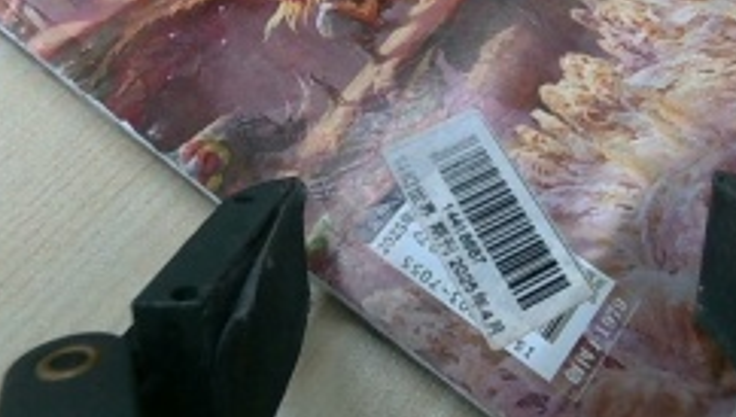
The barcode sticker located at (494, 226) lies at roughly 11.3 cm from the camera.
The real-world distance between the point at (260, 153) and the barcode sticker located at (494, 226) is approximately 4.5 cm.
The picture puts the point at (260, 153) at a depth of 12.5 cm.
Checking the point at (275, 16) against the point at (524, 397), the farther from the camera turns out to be the point at (275, 16).
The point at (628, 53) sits 12.4 cm from the camera.
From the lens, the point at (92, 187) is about 13.1 cm away.
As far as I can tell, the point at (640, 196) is 11.1 cm from the camera.
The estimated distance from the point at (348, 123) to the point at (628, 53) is 5.7 cm.
